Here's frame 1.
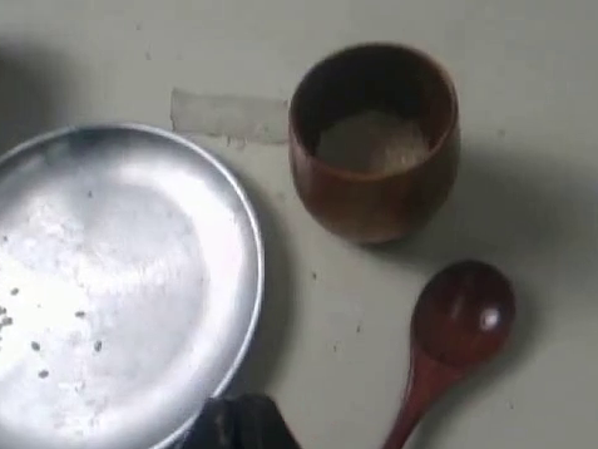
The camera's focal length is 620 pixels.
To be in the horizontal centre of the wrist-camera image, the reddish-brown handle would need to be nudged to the left.
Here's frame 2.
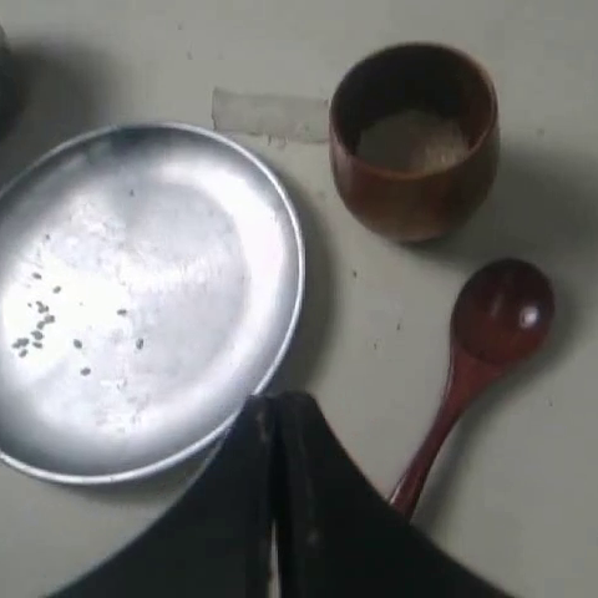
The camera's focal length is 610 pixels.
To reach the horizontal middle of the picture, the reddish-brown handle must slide left.
